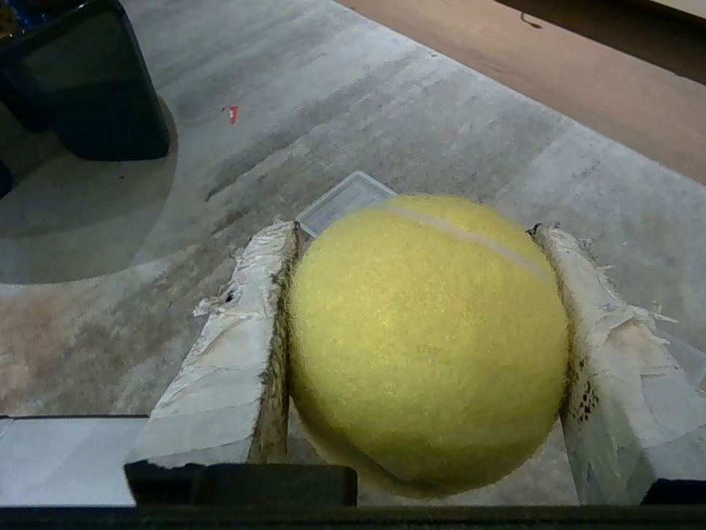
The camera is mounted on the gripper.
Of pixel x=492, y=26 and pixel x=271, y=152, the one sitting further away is pixel x=492, y=26.
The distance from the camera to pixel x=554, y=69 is 1.140 metres.
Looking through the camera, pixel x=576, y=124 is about 1.017 metres away.
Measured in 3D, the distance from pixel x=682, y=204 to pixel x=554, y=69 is 0.478 metres.
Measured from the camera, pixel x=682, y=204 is 0.863 metres away.
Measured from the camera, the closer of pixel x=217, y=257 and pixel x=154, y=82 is pixel x=217, y=257.
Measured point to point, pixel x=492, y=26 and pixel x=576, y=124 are 0.445 metres apart.
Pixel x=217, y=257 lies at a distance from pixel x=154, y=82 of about 0.647 metres.
